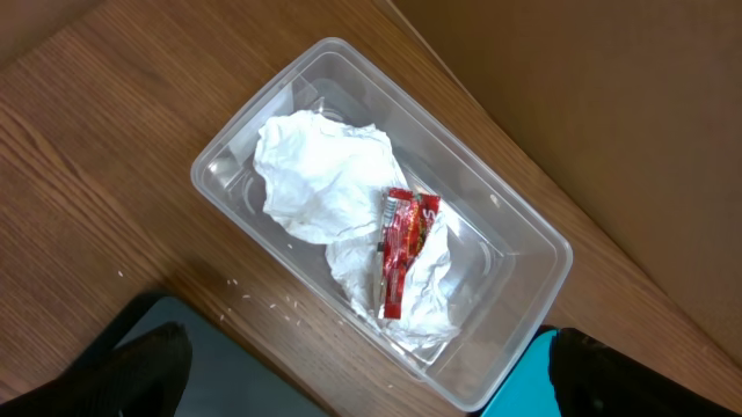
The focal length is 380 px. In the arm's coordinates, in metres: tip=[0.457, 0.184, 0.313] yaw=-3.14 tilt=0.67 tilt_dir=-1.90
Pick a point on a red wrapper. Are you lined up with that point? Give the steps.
Red wrapper: at (410, 209)
Going straight down, the gripper lands at: (296, 290)
Offset right in the picture ≈ 0.112 m
Offset up in the picture ≈ 0.086 m
Picture right, in the arm's axes = (cos(yaw), sin(yaw)) = (cos(-3.14), sin(-3.14)) = (-1.000, -0.002)
Picture up, in the arm's axes = (-sin(yaw), cos(yaw)) = (0.002, -1.000)
Move = offset right × picture right + offset up × picture up = 0.112 × (-1.000, -0.002) + 0.086 × (0.002, -1.000) = (-0.112, -0.086) m
New position = tip + move = (0.457, 0.184) + (-0.112, -0.086) = (0.345, 0.098) m
Length of the move = √((-0.112)² + (-0.086)²) = 0.141 m
Lined up (within 0.02 m)? 0.141 ≥ 0.02, so no
